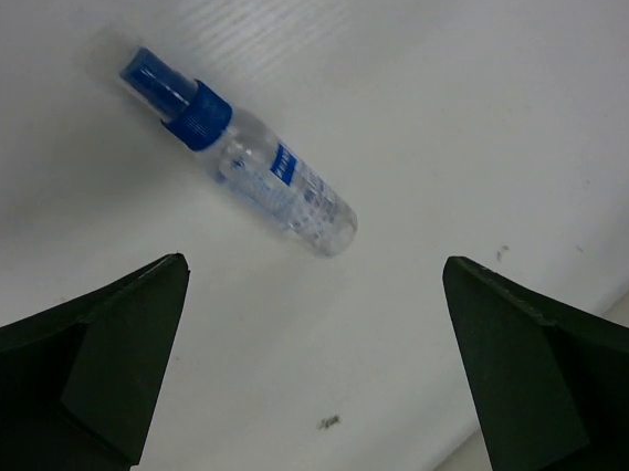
<question>Would the tool's pointing direction hit within 2 centimetres of the blue cap? True or false?</question>
<answer>False.</answer>
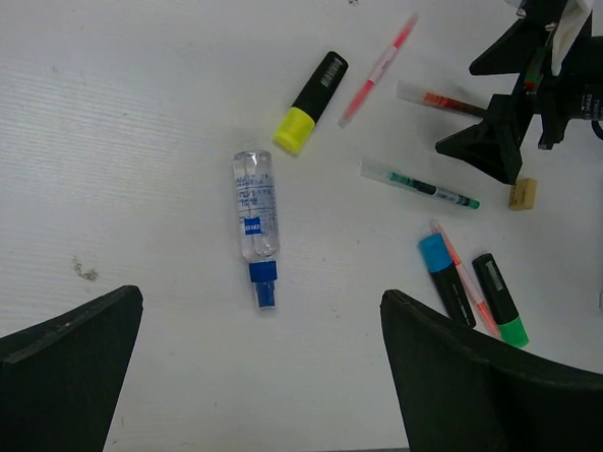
<question>Would the tool's pointing direction hit within 5 centimetres of the yellow highlighter? True or false?</question>
<answer>False.</answer>
